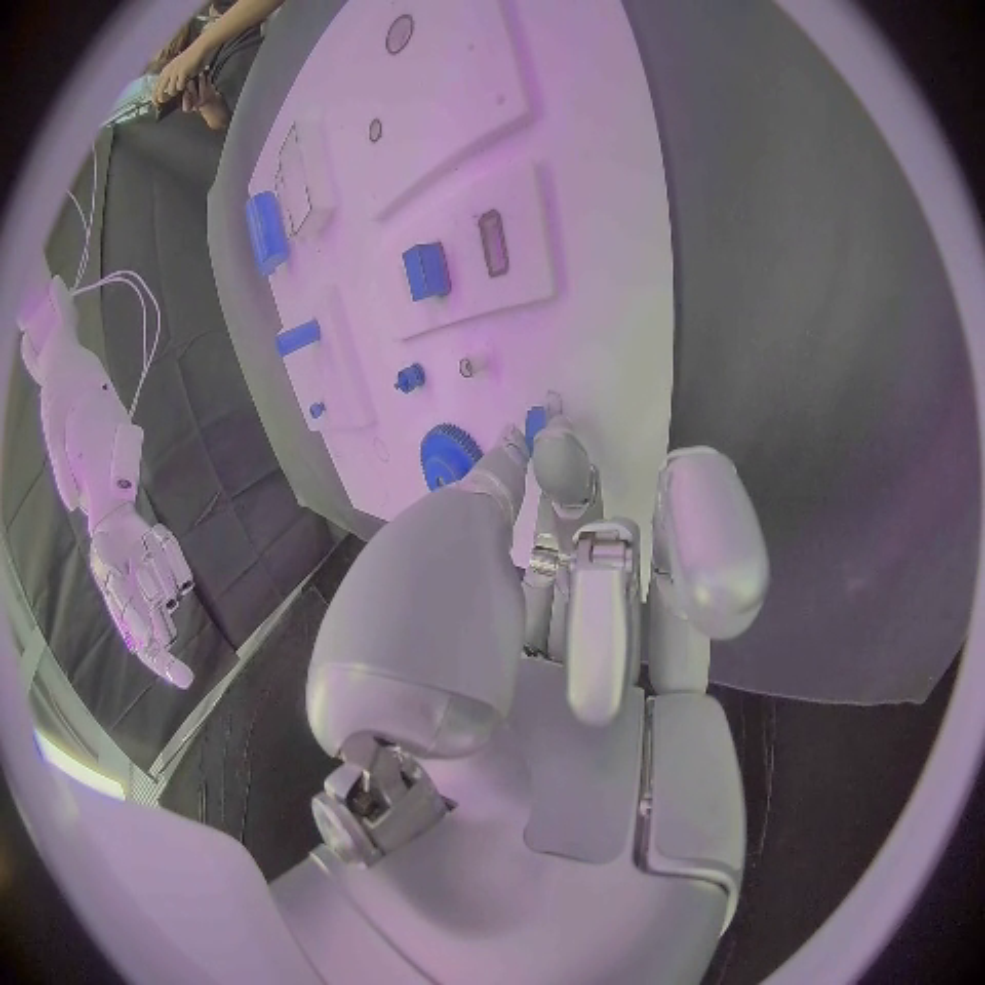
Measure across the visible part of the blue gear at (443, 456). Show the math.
Physical size ≈ 4.3 cm
Edges: (425, 475), (467, 433)
Size in pixels = √((467 - 425)² + (475 - 433)²) = 59 px
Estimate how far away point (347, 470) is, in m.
0.33
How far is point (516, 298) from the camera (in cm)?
11.8
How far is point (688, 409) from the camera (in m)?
0.11
